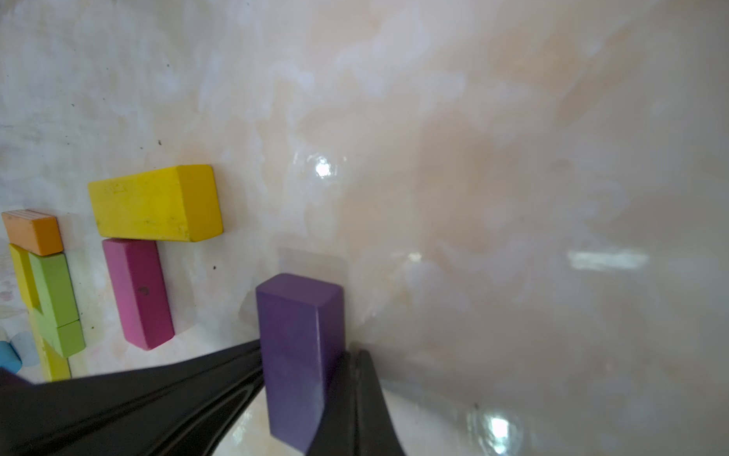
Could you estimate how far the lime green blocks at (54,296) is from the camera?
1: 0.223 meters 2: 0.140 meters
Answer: 1
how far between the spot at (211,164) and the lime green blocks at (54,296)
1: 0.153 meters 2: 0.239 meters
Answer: 2
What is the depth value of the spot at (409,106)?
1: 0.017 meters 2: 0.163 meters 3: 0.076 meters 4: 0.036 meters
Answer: 3
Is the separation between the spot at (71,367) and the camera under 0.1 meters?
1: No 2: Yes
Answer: 1
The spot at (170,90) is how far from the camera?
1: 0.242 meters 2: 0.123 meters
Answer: 2
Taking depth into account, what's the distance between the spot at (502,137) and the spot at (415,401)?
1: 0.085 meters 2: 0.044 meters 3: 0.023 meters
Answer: 1
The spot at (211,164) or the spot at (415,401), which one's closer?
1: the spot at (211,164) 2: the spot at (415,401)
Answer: 2
